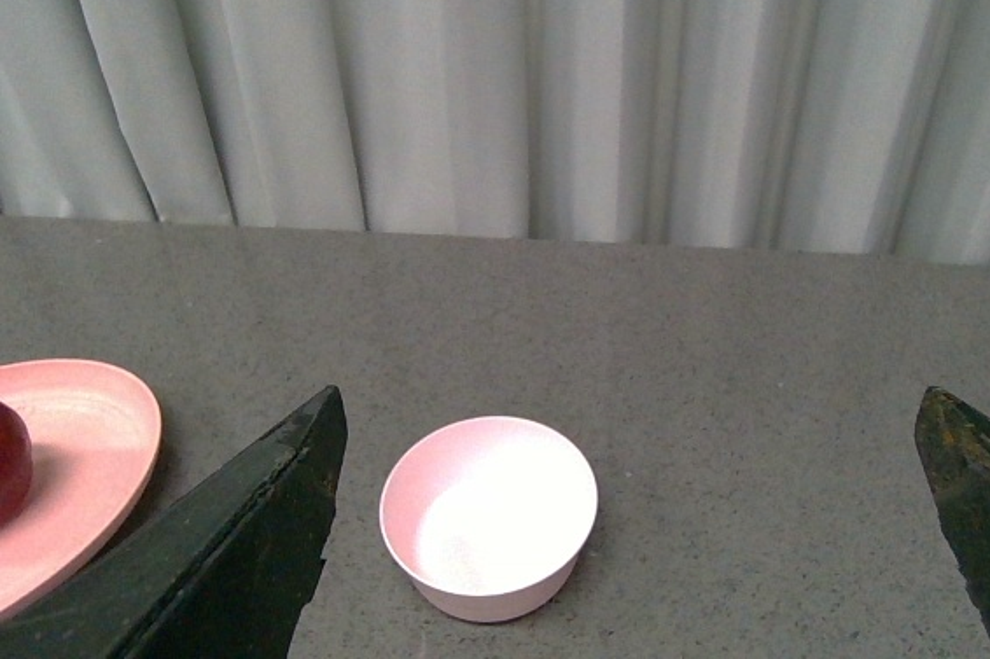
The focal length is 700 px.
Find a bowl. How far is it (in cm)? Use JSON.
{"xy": [492, 518], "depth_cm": 42.8}
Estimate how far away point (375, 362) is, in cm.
56.6
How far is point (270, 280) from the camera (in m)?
0.668
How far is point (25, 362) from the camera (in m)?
0.517
